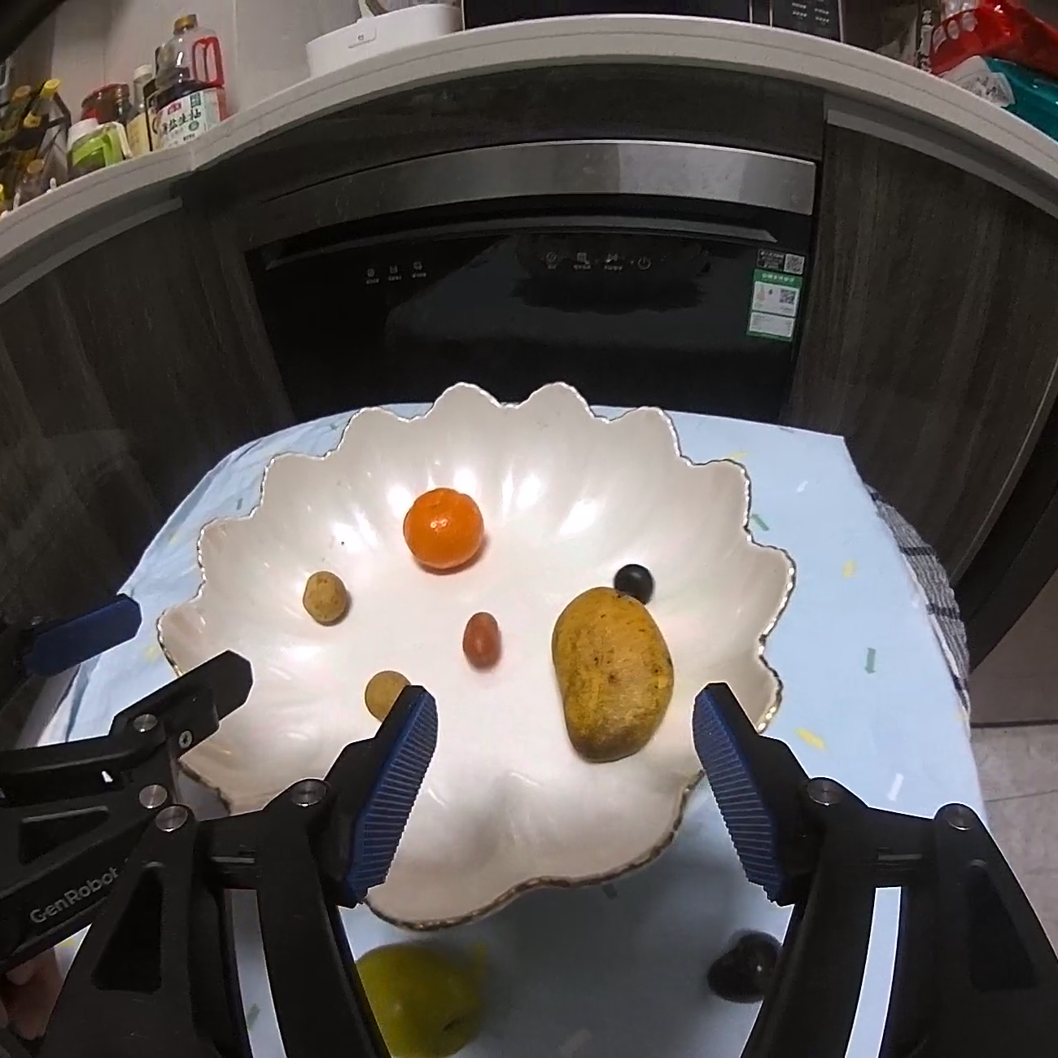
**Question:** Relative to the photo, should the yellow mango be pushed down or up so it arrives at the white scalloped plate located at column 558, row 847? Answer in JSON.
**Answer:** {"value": "down"}

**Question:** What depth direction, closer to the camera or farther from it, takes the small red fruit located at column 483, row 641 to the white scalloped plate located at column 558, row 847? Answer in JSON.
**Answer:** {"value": "closer"}

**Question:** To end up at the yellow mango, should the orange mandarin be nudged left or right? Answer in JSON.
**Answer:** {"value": "right"}

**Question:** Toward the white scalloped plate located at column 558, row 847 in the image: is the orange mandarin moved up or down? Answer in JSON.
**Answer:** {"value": "down"}

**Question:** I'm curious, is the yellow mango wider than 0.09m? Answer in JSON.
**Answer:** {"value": false}

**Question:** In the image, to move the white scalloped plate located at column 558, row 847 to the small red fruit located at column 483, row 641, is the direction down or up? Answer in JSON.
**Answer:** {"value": "up"}

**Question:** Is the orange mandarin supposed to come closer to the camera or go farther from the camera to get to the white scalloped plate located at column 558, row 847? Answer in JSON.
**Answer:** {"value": "closer"}

